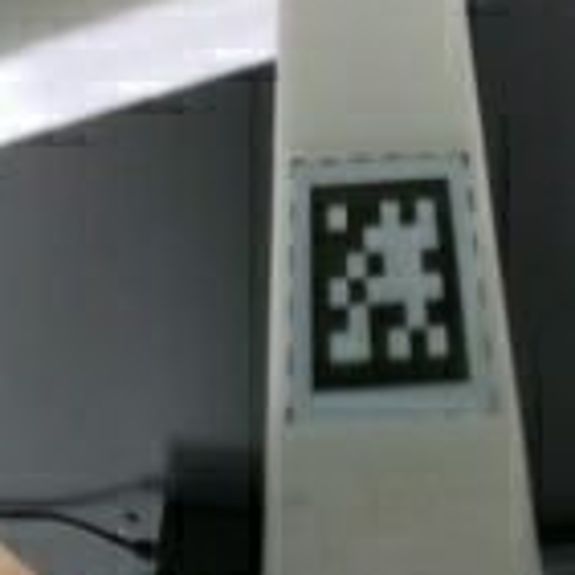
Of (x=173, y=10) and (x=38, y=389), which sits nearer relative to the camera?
(x=173, y=10)

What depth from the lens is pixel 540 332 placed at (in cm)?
33.0

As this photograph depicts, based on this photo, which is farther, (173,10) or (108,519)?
(108,519)

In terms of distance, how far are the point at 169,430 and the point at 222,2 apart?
230mm

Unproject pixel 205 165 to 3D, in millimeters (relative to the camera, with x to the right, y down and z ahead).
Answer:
(-34, -29, 277)

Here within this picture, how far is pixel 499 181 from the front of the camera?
27.3 centimetres

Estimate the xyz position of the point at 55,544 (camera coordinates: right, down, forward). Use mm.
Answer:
(-169, 106, 493)

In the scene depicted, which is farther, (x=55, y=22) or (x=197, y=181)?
(x=197, y=181)

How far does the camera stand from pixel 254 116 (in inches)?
10.30

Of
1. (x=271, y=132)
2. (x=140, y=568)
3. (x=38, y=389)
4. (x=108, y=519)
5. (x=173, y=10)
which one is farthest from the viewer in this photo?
(x=140, y=568)

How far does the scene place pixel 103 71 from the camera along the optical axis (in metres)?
0.21

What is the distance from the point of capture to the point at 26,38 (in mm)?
209

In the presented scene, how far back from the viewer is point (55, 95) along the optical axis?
216mm

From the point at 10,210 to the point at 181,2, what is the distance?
14.0 cm

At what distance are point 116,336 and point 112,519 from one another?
14.7 centimetres

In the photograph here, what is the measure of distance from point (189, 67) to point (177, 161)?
2.85 inches

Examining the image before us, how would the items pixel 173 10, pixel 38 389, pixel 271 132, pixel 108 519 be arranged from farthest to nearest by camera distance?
pixel 108 519 > pixel 38 389 > pixel 271 132 > pixel 173 10

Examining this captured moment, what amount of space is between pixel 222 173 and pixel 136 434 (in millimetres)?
157

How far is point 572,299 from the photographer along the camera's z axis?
31.3 centimetres

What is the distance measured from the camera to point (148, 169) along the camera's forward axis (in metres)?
0.28

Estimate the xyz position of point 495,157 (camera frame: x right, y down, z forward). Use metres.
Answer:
(0.088, -0.031, 0.266)

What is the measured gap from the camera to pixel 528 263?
0.30m

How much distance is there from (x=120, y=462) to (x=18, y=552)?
134mm
